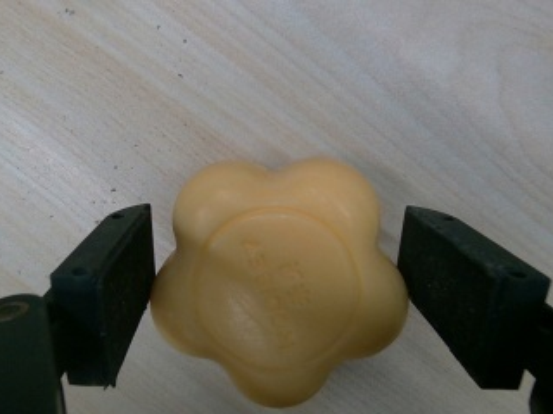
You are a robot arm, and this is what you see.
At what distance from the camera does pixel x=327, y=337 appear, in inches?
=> Depth: 2.9 in.
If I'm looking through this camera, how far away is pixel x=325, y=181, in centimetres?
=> Maybe 7.8 cm.
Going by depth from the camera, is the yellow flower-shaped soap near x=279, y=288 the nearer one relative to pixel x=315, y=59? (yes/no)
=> Yes
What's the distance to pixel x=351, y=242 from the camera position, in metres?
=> The camera is 0.075 m from pixel x=351, y=242.
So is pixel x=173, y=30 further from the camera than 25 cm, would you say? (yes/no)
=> No
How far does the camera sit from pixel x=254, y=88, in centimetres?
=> I'd estimate 11.6 cm.
